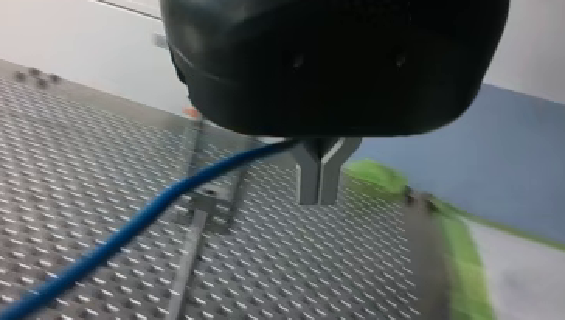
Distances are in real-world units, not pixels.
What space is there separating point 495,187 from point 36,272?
2.201ft

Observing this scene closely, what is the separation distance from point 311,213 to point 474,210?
1.048 ft

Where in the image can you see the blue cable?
[138,216]

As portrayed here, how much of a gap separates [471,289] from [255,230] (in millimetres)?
214

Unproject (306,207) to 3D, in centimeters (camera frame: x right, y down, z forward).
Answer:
(2.6, 5.1, 50.8)

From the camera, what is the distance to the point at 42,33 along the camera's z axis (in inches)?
43.79

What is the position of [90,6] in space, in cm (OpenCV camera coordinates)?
(-42.9, -34.1, 107.0)

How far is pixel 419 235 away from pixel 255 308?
0.25m

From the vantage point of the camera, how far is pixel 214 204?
0.23m

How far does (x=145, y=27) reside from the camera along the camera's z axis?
106.6 centimetres

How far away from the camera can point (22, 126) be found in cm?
49.5

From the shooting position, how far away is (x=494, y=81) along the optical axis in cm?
119.1

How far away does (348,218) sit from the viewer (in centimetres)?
51.2

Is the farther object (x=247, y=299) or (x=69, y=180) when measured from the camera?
(x=69, y=180)

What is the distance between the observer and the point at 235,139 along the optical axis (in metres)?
0.62

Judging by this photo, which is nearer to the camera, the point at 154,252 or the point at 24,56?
the point at 154,252

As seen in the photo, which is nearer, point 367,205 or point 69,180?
point 69,180

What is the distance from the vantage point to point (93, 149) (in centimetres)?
49.2
